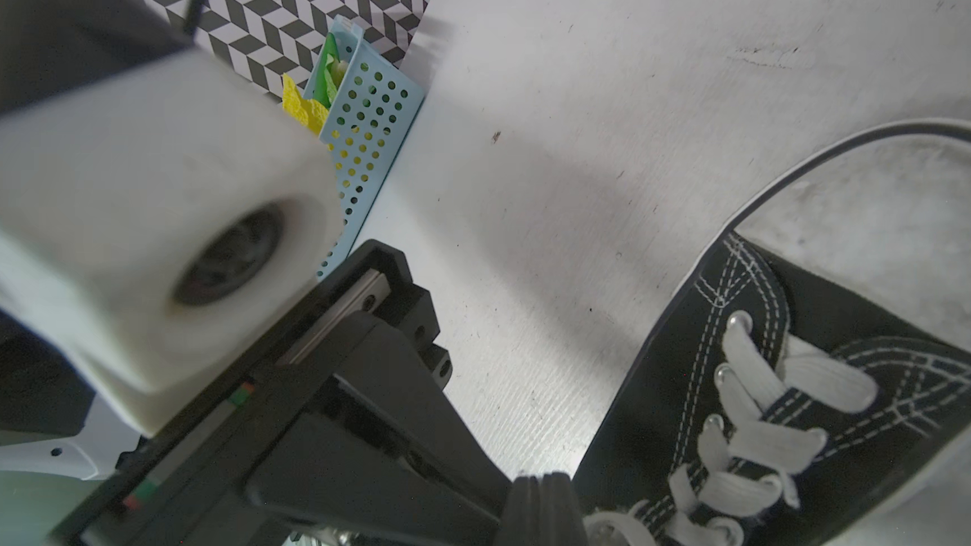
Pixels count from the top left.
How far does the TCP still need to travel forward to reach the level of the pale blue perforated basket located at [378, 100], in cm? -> 36.5 centimeters
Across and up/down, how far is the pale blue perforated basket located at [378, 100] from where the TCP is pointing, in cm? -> 14.0 centimeters left / 5.7 centimeters up
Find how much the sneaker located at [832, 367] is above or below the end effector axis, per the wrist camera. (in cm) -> 1.9 centimeters up
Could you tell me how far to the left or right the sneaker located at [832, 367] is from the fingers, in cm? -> 8.4 centimeters right
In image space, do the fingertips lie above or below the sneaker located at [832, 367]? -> below
